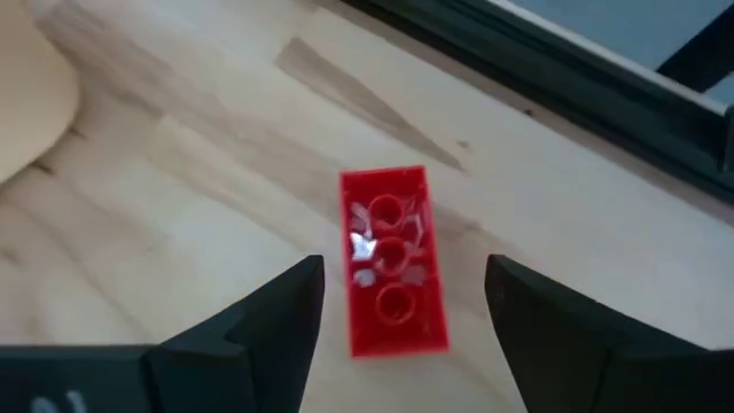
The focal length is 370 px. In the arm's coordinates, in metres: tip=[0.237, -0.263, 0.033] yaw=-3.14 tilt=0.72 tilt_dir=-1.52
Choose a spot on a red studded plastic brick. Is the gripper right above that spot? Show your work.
Red studded plastic brick: pixel (393, 280)
Going straight down, the gripper lands at: (405, 282)
Offset right in the picture: about -0.004 m
Offset up in the picture: about 0.000 m
Picture right, in the arm's axes = (cos(yaw), sin(yaw)) = (cos(-3.14), sin(-3.14)) = (-1.000, -0.002)
Picture up, in the arm's axes = (-sin(yaw), cos(yaw)) = (0.002, -1.000)
Move = offset right * picture right + offset up * picture up = -0.004 * (-1.000, -0.002) + 0.000 * (0.002, -1.000) = (0.004, 0.000) m
Target = tip + move = (0.237, -0.263) + (0.004, 0.000) = (0.241, -0.263) m
Length of the move = sqrt(0.004^2 + 0.000^2) = 0.004 m
Lined up (within 0.02 m)? 0.004 < 0.02, so yes
